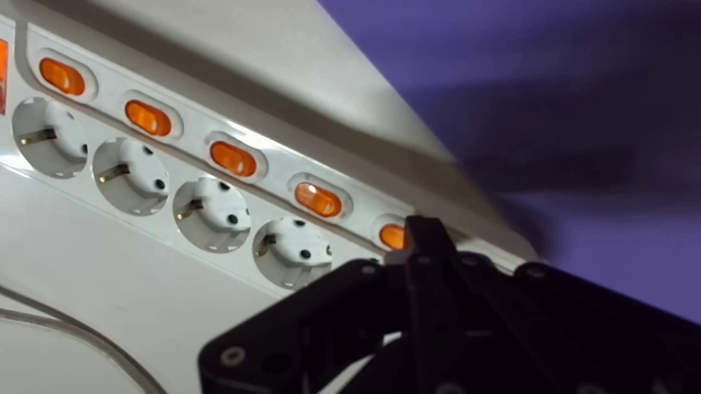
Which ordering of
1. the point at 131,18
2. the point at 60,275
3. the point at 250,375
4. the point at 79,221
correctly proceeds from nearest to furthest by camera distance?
the point at 250,375 < the point at 131,18 < the point at 79,221 < the point at 60,275

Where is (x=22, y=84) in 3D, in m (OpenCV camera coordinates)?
(-0.148, -0.051, 0.180)

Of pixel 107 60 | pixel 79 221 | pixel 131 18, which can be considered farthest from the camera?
pixel 79 221

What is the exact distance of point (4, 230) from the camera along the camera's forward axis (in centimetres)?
27.1

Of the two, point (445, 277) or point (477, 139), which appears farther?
point (477, 139)

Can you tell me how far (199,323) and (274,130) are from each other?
6.38 inches

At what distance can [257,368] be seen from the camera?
84mm

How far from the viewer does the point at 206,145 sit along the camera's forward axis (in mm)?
179

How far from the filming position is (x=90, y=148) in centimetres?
18.8

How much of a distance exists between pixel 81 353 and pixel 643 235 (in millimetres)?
378

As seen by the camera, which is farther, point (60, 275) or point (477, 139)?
point (60, 275)

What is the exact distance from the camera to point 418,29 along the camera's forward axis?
180 mm

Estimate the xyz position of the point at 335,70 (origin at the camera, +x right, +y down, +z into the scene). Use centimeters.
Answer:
(-0.8, -6.2, 19.3)

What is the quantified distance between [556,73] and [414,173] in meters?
0.08

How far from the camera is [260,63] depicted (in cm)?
19.8

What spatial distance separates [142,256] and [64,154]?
0.08m

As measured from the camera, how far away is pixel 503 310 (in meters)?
0.10

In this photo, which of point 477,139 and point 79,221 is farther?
point 79,221

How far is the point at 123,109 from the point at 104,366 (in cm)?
22.6

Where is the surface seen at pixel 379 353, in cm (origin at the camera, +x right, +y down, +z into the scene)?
(0.6, 3.5, 9.2)

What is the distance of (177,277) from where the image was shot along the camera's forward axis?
26.1cm

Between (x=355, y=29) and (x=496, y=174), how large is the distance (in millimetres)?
97

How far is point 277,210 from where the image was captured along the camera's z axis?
0.18 m
